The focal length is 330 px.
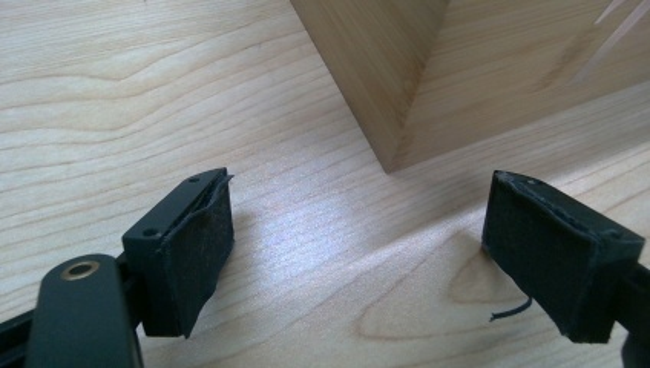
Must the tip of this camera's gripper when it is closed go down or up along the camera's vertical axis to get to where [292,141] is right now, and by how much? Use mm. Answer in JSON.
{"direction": "up", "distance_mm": 22}

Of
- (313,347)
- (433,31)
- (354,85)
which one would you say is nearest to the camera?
(433,31)

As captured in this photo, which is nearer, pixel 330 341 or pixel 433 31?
pixel 433 31

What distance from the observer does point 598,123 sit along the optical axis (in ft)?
0.41

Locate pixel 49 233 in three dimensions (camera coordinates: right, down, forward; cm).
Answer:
(-8.4, 1.5, 10.1)

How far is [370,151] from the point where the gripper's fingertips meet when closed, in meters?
0.02

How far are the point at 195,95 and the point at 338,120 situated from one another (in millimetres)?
55

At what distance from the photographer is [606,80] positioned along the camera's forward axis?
11.6cm

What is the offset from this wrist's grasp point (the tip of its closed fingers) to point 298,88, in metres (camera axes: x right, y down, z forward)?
(-0.020, -0.045, 0.015)

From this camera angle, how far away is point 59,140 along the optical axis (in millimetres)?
116

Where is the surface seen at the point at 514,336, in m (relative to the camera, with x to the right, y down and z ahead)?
(0.051, 0.041, 0.090)

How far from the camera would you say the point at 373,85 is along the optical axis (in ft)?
0.32

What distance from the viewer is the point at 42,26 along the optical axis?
5.59 inches

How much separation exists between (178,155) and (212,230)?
0.159ft

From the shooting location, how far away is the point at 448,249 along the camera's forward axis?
0.331 feet

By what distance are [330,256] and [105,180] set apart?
0.08 meters

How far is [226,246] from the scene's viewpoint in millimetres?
91

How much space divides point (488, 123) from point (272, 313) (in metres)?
0.09

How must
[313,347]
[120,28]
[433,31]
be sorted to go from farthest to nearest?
1. [120,28]
2. [313,347]
3. [433,31]

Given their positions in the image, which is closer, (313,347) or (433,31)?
(433,31)

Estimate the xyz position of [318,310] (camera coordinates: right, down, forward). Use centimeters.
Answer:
(-0.2, 3.5, 9.2)

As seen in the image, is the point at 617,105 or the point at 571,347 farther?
the point at 617,105

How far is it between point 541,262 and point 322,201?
61 mm

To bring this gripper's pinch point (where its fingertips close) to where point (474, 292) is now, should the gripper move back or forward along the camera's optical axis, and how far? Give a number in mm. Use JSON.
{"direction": "back", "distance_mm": 18}

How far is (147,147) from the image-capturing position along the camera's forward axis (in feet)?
0.38

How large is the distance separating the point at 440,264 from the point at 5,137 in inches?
6.02

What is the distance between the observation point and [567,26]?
78 millimetres
